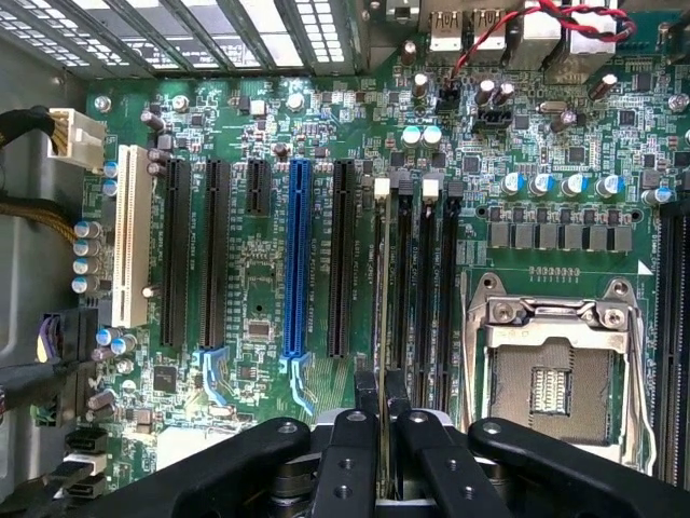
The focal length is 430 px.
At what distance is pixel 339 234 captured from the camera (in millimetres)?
194

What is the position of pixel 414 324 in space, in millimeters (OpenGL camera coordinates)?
(32, -27, -193)

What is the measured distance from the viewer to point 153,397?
0.210 meters

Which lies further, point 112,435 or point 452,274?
point 112,435

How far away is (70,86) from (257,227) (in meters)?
0.119

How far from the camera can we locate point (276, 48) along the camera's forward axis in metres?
0.181

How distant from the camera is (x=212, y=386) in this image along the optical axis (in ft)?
0.651

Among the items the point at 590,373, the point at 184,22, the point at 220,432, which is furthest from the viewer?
the point at 220,432

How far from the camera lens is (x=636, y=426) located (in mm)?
181

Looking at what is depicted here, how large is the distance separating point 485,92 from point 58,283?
0.218 metres

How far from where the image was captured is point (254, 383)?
0.669 feet

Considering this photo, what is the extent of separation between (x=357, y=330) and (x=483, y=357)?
0.190 feet

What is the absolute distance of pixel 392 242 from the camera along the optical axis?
195mm

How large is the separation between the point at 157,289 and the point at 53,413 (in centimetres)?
6.9

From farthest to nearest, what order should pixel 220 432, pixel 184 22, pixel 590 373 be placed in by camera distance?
pixel 220 432 → pixel 590 373 → pixel 184 22

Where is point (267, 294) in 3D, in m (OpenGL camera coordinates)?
(-0.037, -0.014, -0.204)

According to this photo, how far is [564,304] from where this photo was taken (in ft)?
0.607

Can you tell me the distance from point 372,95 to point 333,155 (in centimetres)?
3.4

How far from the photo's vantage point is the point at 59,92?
207mm

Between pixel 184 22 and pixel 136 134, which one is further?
pixel 136 134

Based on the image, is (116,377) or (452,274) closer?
(452,274)

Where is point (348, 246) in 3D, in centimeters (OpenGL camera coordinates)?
(0.2, 0.8, -19.5)

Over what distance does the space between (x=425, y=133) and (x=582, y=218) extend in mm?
79
